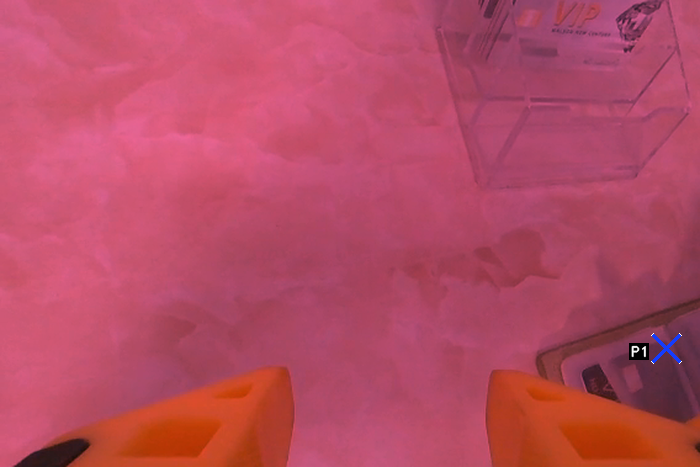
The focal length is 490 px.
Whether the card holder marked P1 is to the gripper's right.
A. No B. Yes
B. Yes
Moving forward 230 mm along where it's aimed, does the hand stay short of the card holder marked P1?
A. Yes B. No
B. No
